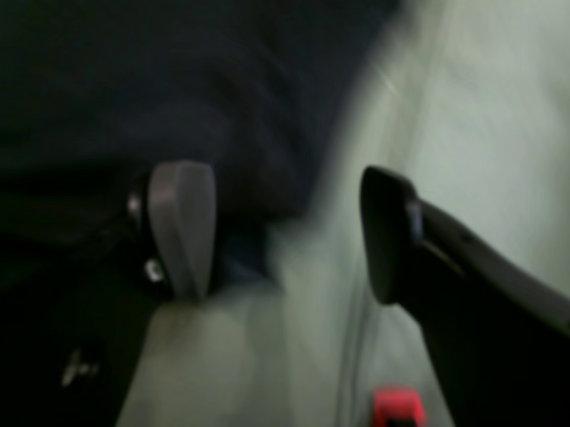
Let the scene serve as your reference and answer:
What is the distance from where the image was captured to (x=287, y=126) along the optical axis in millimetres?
179

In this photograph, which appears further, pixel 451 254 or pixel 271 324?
pixel 271 324

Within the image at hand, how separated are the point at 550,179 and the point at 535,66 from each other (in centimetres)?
7.1

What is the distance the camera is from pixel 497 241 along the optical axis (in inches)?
7.41

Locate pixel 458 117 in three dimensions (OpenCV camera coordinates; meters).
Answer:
(0.103, -0.057, 0.192)

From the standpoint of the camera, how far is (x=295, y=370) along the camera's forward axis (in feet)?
0.56

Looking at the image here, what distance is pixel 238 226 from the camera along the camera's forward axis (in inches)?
6.73

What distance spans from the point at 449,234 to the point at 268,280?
11.1 centimetres

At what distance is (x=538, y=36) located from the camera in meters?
0.20

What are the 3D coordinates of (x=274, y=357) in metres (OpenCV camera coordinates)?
(-0.005, 0.075, 0.169)

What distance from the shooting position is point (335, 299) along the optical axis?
17.5 cm

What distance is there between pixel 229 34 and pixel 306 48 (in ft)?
0.14

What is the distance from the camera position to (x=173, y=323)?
0.16m

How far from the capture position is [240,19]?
181 millimetres

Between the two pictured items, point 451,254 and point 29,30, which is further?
point 29,30

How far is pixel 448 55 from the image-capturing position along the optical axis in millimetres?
194

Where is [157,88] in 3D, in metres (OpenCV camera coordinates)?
(-0.067, -0.066, 0.172)

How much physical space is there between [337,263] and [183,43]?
0.479 ft

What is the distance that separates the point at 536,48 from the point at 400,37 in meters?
0.09

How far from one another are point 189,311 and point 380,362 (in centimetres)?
10.6
